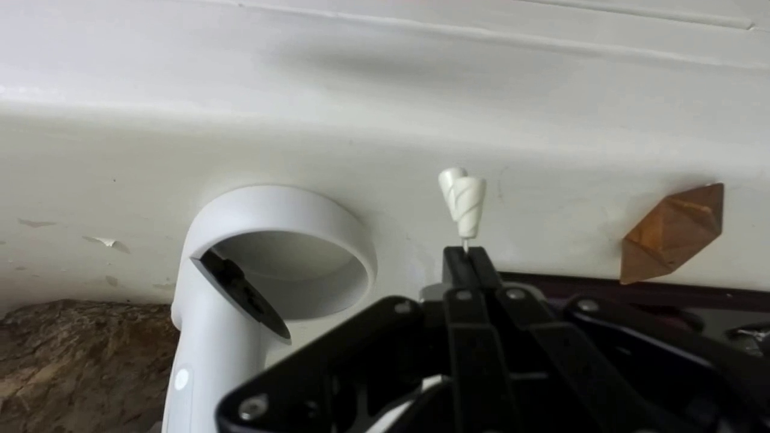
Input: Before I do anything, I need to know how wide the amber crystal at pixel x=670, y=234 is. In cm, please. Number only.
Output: 3.1
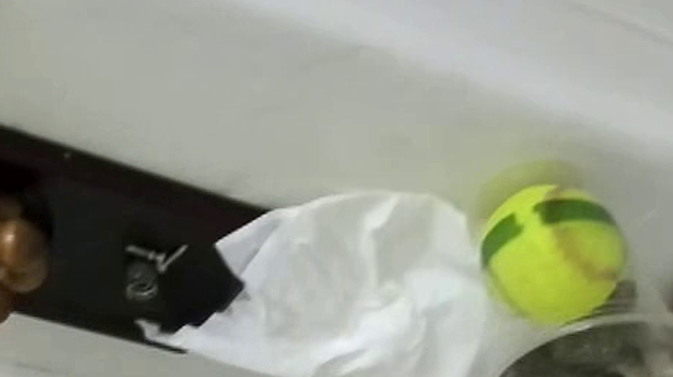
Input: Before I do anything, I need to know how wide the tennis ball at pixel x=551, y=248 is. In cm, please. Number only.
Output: 6.5
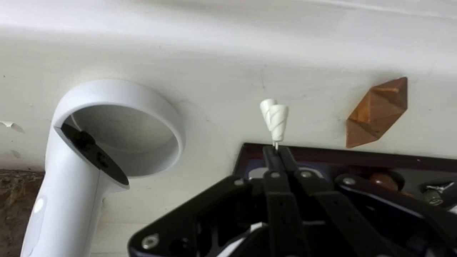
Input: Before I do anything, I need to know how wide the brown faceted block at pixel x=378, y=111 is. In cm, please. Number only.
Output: 3.0
